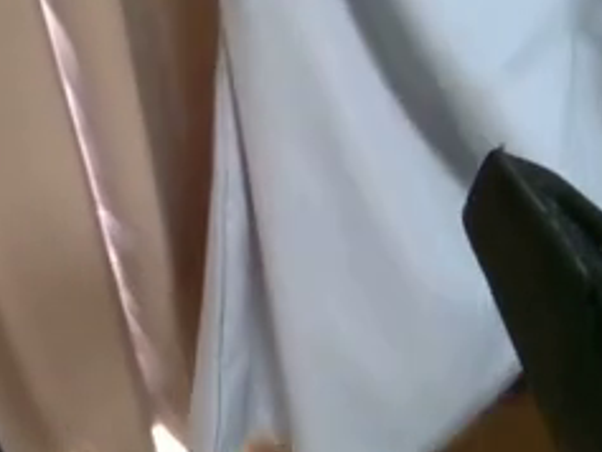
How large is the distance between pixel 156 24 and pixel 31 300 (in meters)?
0.34

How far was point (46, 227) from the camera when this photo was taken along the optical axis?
77.6 cm

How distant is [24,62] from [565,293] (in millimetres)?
571

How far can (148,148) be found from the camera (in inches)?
28.99

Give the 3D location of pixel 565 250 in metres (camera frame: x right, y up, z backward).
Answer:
(0.044, -0.004, -0.157)

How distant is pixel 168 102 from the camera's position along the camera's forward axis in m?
0.72

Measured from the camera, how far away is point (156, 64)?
0.68m

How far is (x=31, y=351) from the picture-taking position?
88.8 cm

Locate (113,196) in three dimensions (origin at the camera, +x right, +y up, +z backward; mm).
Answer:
(-178, 28, -769)

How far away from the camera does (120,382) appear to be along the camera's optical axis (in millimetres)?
1005

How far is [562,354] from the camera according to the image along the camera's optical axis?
0.513 feet

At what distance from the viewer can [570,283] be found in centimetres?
15.4

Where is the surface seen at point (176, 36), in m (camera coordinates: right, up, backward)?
(-0.103, 0.155, -0.673)

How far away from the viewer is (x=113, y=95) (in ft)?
2.23
